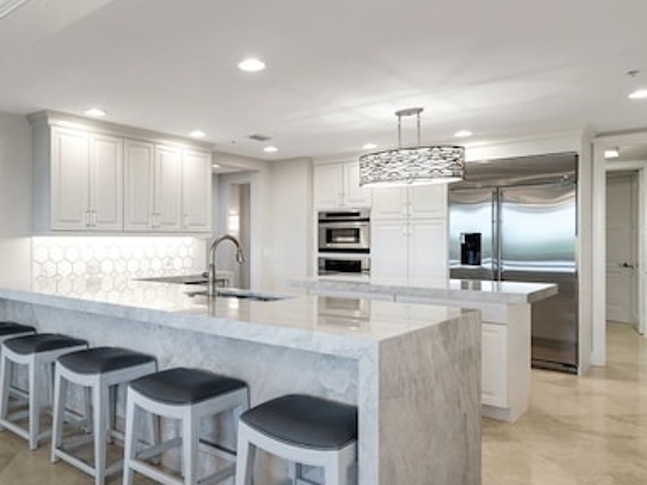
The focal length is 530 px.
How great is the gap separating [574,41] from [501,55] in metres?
0.36

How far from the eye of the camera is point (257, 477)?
2.45 meters

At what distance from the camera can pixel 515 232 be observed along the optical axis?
18.9 ft

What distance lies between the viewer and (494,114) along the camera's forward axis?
189 inches

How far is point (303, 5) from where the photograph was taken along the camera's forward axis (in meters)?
2.40

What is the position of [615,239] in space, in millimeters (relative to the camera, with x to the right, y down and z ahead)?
(4205, -43, 8620)

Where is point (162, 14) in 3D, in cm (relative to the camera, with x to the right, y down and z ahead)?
(-75, -106, 238)

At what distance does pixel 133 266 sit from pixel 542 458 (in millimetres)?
3892

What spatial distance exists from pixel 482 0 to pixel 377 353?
1.68 m

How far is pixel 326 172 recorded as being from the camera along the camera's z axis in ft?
22.9

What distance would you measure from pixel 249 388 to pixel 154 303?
0.64 meters

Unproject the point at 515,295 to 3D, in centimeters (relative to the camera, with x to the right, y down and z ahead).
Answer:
(123, 35, 374)

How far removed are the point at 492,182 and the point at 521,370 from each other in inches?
94.3

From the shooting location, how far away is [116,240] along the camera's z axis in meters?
5.07

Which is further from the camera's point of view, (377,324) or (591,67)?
(591,67)

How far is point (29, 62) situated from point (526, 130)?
4490 millimetres

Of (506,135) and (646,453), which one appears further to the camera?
(506,135)

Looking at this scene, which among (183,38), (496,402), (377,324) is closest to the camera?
(377,324)

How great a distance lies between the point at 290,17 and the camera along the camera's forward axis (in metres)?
2.52

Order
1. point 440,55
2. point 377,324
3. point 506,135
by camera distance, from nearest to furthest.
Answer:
point 377,324 < point 440,55 < point 506,135

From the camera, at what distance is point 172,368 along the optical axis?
2621 millimetres

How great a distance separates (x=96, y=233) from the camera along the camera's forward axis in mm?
4517

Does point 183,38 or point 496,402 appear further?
point 496,402
